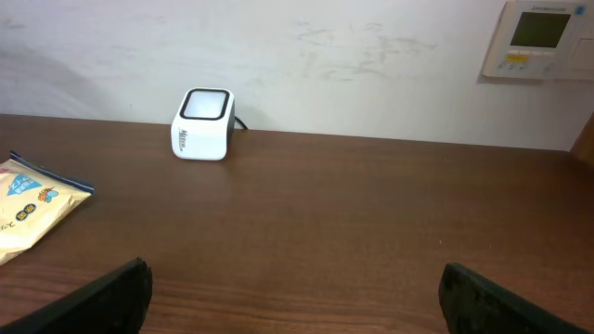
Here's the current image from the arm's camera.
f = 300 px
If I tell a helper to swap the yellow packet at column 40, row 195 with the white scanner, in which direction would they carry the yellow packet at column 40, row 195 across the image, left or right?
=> Right.
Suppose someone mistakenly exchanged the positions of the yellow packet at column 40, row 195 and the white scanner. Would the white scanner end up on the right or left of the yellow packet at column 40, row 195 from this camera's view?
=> Left.
